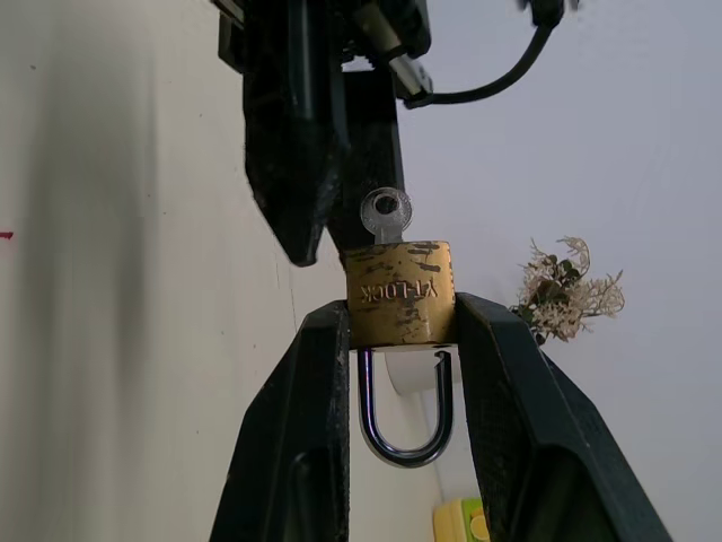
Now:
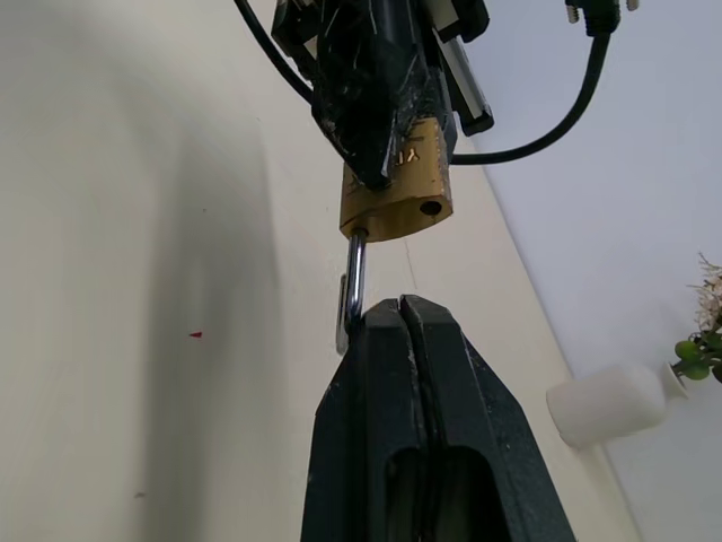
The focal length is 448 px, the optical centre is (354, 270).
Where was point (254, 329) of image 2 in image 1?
[98, 239]
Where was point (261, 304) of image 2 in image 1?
[111, 209]
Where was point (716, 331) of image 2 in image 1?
[529, 307]
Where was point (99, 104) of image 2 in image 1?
out of view
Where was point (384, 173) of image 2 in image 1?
moved
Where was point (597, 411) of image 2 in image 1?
[426, 363]
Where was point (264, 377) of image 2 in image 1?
[105, 301]
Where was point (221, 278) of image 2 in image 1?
[59, 165]
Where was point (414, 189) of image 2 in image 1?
moved
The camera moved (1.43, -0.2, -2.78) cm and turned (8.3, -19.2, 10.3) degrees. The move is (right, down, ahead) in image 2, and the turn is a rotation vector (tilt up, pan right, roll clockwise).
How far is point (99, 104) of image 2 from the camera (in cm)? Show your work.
In image 1: out of view, so can't triangulate
Depth by eye ~ 22.7 cm
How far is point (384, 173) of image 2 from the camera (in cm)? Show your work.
In image 1: it moved, so can't triangulate
Depth by eye ~ 9.9 cm
